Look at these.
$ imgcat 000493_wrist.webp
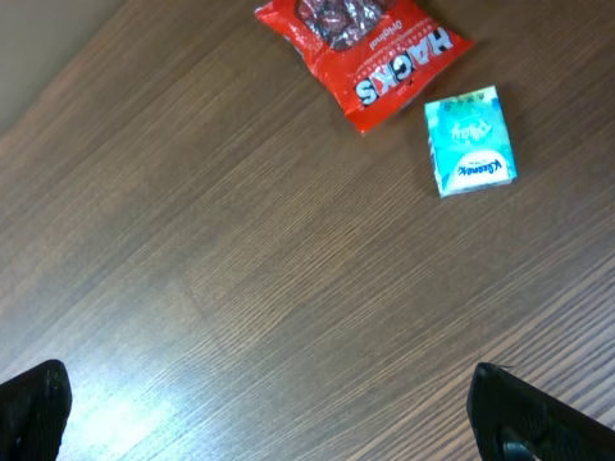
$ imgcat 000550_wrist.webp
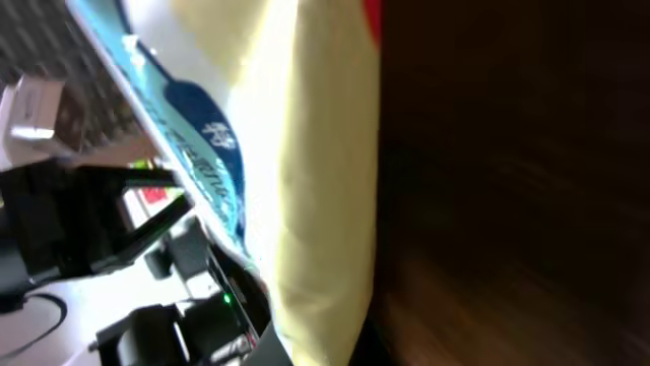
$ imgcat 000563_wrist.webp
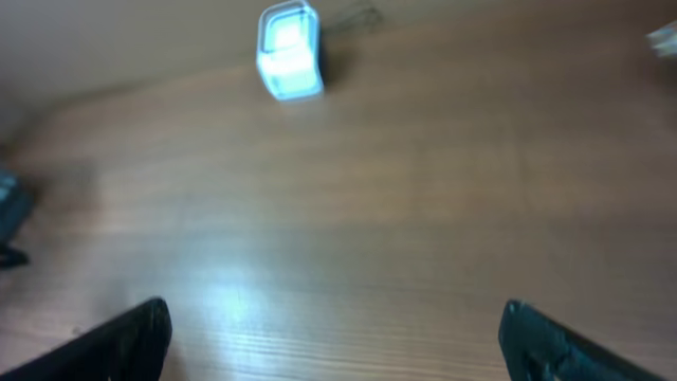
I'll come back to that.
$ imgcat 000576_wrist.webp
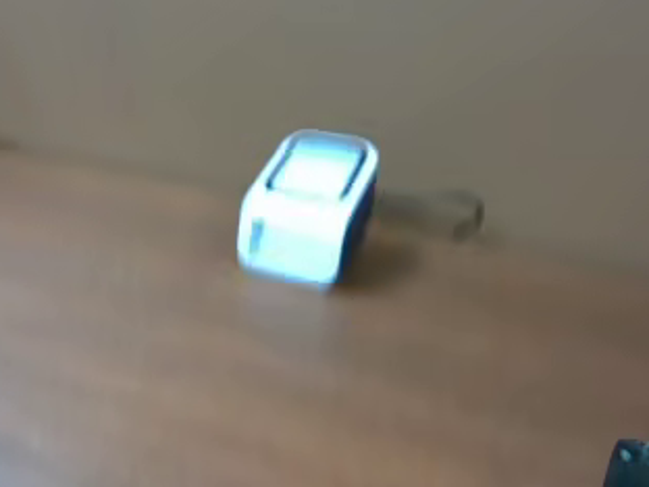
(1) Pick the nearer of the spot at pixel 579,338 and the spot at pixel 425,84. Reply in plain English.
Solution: I'd say the spot at pixel 579,338.
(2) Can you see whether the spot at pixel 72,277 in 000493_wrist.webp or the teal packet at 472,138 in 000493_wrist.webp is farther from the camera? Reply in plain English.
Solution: The spot at pixel 72,277 in 000493_wrist.webp is more distant.
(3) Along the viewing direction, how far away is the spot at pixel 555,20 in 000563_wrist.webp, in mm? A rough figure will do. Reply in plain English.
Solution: It's about 467mm away.
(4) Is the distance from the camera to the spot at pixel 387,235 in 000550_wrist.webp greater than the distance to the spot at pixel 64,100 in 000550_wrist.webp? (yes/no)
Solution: No.
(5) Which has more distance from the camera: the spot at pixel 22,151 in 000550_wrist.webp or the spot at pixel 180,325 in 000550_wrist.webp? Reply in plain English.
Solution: The spot at pixel 180,325 in 000550_wrist.webp is farther.
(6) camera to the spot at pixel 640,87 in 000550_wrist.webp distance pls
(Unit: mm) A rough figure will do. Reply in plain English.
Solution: Close to 39mm.
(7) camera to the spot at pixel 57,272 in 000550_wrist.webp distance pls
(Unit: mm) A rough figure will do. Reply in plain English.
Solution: Close to 170mm.
